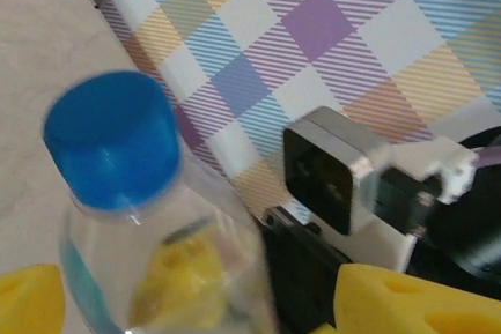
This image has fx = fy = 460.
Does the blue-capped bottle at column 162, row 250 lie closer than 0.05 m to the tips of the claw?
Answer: Yep.
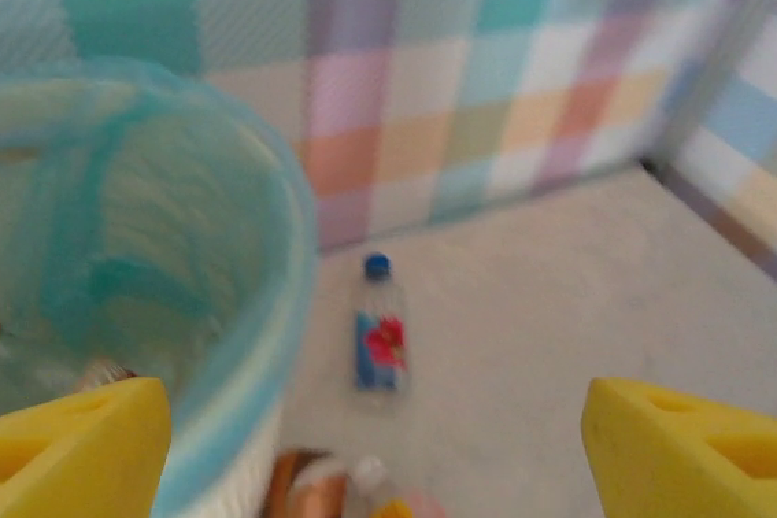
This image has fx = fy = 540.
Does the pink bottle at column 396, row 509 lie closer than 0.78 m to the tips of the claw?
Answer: Yep.
